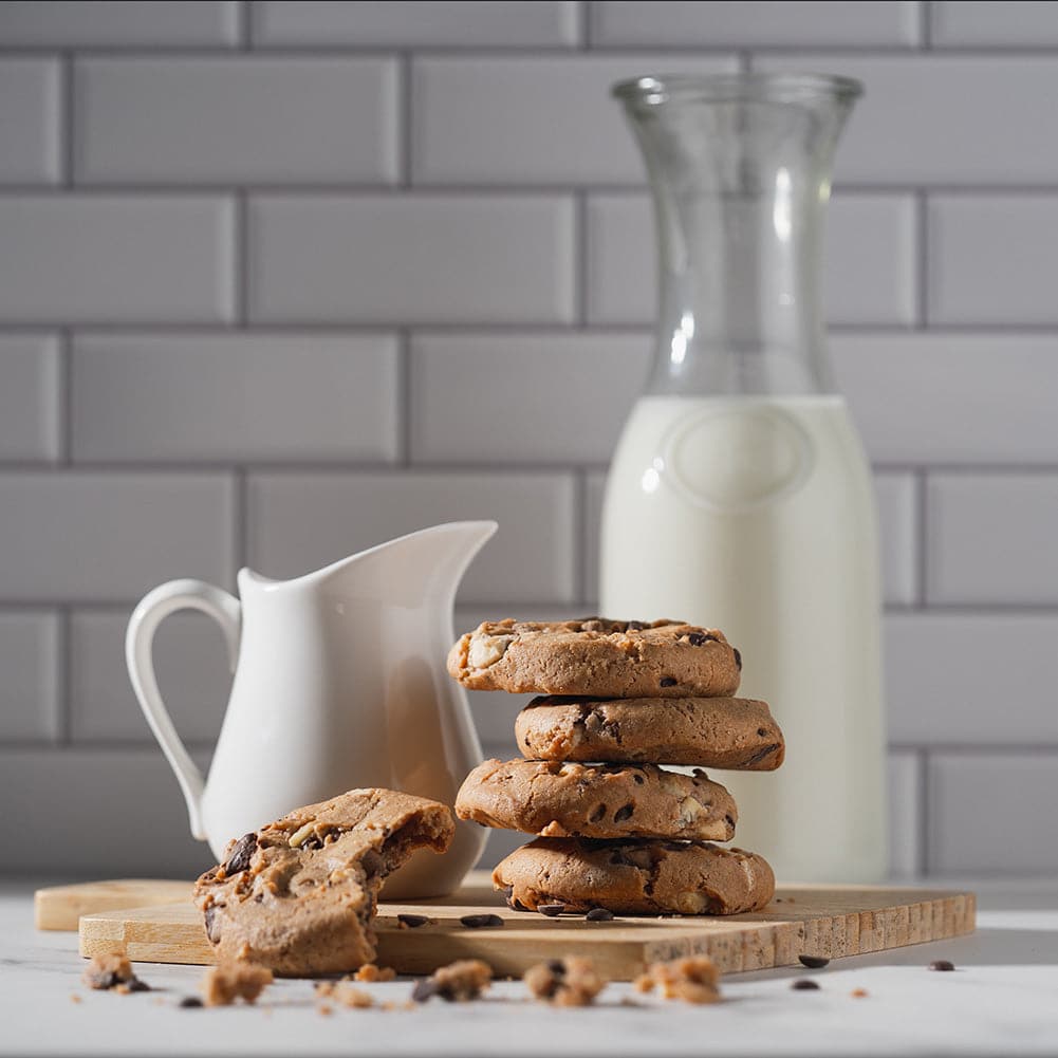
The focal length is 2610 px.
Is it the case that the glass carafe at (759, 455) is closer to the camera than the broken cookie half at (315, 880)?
No.
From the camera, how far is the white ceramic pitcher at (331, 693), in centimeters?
About 72.8 cm.
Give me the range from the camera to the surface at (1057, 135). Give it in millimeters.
About 882 mm.
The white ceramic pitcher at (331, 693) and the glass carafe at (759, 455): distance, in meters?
About 0.149 m.
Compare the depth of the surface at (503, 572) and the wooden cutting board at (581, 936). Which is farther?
The surface at (503, 572).
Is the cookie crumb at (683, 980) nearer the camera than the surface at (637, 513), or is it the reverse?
The cookie crumb at (683, 980).
